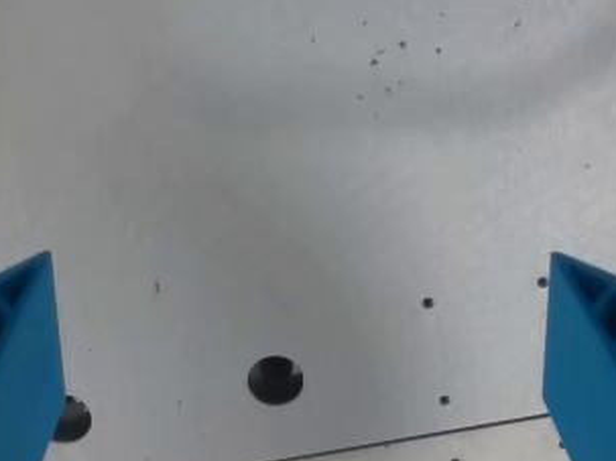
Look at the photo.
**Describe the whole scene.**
The camera looks down at a flat, mostly bare surface with some round holes and small dark marks on it. Two gripper fingers show at the left and right edges, with nothing held between them. A thin dark line runs across the lower right.

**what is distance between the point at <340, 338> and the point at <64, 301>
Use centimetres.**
Approximately 8.7cm

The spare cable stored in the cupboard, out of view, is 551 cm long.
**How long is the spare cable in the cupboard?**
551 cm.

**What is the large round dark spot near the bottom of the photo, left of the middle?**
It looks like a round hole in the flat surface.

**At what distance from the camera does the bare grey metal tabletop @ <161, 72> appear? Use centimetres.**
Approximately 35.0cm

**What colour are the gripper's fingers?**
The gripper's fingers are blue.

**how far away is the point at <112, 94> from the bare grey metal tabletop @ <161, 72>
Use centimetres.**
Approximately 1.6cm

